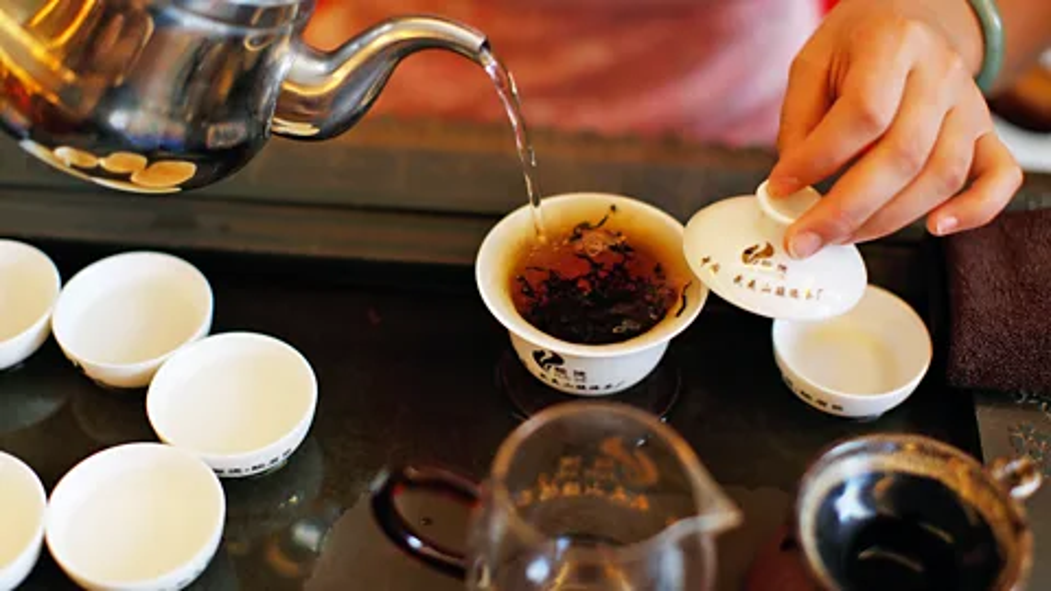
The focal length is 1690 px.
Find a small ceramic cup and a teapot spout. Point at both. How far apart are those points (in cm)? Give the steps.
Small ceramic cup: pixel (581, 355), depth ≈ 73.5 cm
Teapot spout: pixel (360, 73), depth ≈ 71.1 cm
Offset in the image plane ≈ 15.2 cm
Depth offset = 73.5 - 71.1 = 2.4 cm
Total distance = √(offset in the image plane² + depth offset²) = √(15.2² + 2.4²) = 15.4 cm
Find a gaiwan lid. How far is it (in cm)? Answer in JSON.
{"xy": [765, 261], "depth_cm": 72.8}
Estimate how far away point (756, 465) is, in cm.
76.1
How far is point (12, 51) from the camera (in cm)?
64.9
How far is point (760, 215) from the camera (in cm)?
73.7
